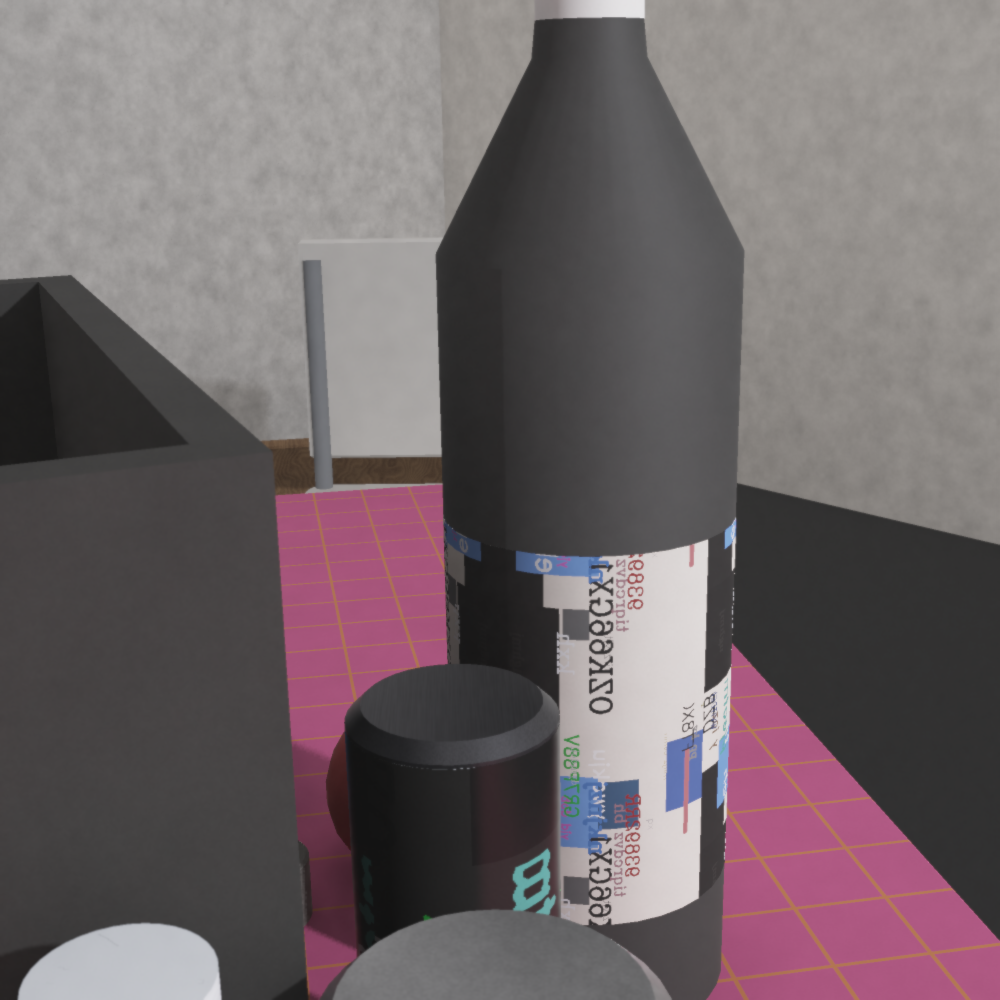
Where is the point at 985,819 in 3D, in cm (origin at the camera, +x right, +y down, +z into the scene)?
(73.0, 48.1, 211.2)

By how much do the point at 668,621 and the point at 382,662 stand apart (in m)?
0.335

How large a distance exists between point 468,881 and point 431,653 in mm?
388

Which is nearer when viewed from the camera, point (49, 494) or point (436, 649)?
point (49, 494)

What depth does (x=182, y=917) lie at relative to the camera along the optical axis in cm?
25.4

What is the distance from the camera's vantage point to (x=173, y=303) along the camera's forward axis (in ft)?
12.835

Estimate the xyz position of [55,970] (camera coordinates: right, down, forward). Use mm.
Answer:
(-70, 74, 220)

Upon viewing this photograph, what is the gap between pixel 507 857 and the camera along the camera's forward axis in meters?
0.331

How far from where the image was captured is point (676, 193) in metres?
0.371

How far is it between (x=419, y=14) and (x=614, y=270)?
13.773ft

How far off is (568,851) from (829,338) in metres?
3.297

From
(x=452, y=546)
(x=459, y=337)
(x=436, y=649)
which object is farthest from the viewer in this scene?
(x=436, y=649)

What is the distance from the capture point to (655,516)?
1.253 feet

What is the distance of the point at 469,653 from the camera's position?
411 millimetres

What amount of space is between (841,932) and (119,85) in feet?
11.822

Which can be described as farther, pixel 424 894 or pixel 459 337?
pixel 459 337

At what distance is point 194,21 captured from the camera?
3787 mm

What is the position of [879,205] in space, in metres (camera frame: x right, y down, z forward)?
(0.914, -0.709, 3.380)

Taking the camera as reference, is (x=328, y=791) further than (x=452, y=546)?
Yes

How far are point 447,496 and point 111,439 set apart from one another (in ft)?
0.350

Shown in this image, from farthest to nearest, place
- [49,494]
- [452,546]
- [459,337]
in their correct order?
[452,546] → [459,337] → [49,494]

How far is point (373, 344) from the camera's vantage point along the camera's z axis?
2.173m

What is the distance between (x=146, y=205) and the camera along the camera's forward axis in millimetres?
3797
